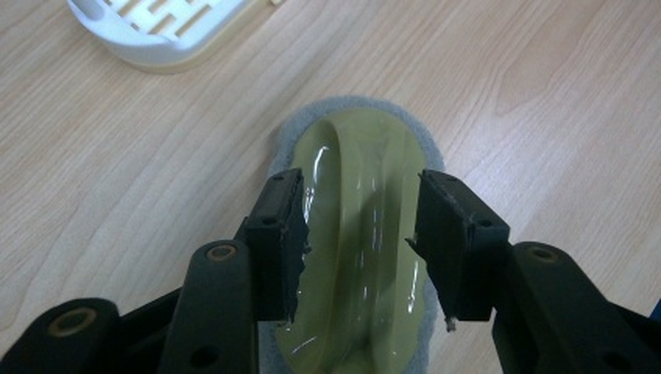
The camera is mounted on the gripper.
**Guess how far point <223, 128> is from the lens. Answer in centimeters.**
~17.2 centimeters.

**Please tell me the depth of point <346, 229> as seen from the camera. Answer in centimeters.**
~9.7 centimeters.

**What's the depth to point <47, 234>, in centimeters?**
~16.0 centimeters.

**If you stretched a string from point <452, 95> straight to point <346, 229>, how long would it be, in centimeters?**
~12.1 centimeters.

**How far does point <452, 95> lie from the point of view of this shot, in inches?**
~7.1 inches.

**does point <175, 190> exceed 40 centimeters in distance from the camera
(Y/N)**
N.

